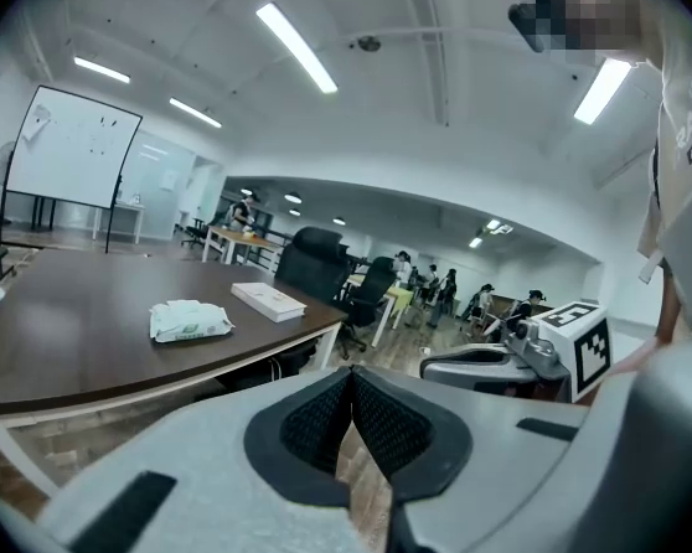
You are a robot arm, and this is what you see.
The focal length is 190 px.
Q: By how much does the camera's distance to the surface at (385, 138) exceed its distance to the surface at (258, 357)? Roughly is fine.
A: 2.0m
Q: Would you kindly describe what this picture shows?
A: A wide-angle view past a gripper shows a dark-topped table with a white packet and a white box on it, in a bright room with black office chairs, a whiteboard and several people in the background.
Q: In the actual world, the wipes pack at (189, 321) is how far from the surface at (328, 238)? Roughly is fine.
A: 0.8m
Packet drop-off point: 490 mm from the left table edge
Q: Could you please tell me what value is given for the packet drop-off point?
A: 490 mm
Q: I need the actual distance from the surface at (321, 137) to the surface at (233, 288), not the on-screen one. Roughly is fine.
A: 3.5m
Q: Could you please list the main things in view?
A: Table, white packet, white box, chairs, whiteboard, people, ceiling lights, grippers
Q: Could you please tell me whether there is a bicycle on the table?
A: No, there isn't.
